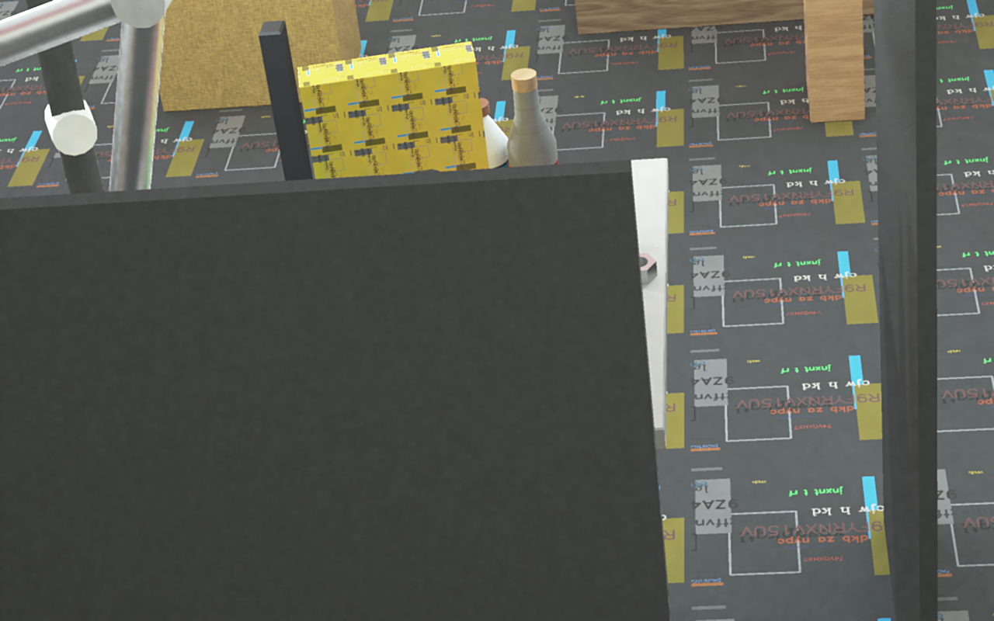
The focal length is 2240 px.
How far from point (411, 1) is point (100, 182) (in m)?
2.205

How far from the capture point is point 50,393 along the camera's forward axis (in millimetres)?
2023

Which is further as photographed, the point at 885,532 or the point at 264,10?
the point at 264,10

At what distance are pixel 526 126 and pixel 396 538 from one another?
2.452 ft

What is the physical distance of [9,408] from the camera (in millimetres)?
2035

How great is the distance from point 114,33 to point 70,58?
2.290 meters

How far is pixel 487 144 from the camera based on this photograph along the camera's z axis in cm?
272.1

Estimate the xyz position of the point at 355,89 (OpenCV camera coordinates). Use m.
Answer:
(-0.162, -0.253, 2.569)

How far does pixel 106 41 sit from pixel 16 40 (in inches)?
100.80

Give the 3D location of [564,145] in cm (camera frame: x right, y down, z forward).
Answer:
(13.0, -31.6, 429.1)

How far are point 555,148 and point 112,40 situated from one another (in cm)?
241.2

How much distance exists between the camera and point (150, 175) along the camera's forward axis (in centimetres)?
248.2

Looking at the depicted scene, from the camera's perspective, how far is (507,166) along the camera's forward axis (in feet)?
9.016

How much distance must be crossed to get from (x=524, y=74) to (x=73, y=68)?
54.5 cm

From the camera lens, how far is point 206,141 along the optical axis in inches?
175.73

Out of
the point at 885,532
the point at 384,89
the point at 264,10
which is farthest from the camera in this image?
the point at 264,10

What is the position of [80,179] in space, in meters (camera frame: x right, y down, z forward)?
(-0.515, -0.162, 2.771)

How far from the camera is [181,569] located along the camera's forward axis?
2126mm

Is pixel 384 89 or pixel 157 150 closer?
pixel 384 89

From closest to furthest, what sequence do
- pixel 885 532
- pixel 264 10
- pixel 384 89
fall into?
1. pixel 384 89
2. pixel 885 532
3. pixel 264 10

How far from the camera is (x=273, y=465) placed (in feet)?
6.725

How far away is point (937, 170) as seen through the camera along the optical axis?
13.326 ft
